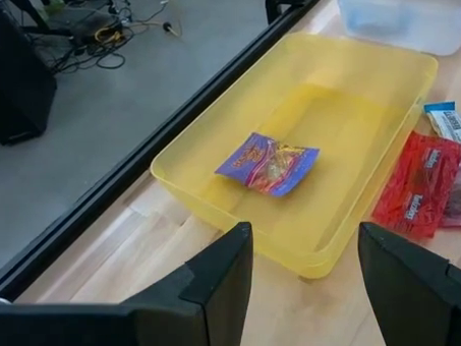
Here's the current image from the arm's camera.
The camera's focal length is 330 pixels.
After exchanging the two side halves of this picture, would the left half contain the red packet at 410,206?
Yes
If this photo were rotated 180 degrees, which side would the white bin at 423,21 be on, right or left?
Left
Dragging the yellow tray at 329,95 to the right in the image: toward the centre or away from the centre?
Away from the centre
